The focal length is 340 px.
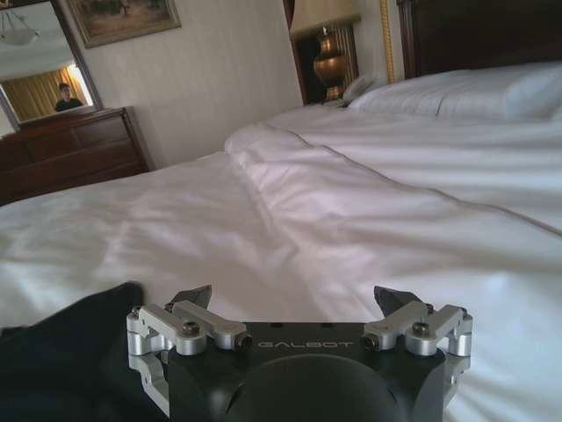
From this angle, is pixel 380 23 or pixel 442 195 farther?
pixel 380 23

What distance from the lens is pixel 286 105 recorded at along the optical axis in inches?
132.05

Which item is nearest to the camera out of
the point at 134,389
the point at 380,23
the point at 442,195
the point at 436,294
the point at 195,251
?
the point at 436,294

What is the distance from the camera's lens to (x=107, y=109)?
108.39 inches

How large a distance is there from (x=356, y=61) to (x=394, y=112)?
1162 mm

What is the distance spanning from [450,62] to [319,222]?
136.4 centimetres

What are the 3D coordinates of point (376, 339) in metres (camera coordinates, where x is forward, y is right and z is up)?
(0.119, 0.034, -0.044)

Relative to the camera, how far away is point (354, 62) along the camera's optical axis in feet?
7.300

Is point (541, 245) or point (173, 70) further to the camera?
point (173, 70)

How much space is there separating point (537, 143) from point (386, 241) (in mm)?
260

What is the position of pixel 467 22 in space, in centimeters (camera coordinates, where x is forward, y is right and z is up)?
(134.3, 75.0, 75.3)

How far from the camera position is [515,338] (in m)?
0.222

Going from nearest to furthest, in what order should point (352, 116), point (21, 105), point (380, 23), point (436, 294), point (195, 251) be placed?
1. point (436, 294)
2. point (195, 251)
3. point (352, 116)
4. point (380, 23)
5. point (21, 105)

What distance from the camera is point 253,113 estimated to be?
3303 mm

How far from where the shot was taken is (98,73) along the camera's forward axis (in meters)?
2.858

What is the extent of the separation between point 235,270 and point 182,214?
28.7 cm

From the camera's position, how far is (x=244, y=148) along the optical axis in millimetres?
1031

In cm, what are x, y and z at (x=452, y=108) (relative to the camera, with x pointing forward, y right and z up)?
(101.1, 51.9, 31.1)

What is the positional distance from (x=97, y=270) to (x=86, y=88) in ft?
9.290

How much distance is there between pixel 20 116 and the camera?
2.754 meters

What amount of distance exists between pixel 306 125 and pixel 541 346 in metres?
0.887

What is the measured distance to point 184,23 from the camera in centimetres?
292.2
